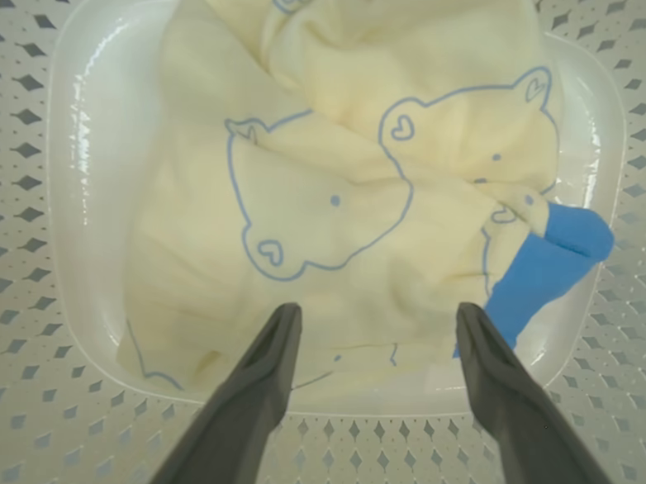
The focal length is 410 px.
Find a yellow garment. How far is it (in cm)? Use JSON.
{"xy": [355, 150], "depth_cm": 12.7}
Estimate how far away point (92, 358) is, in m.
0.164
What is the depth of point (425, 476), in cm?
16.8
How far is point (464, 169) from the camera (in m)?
0.134
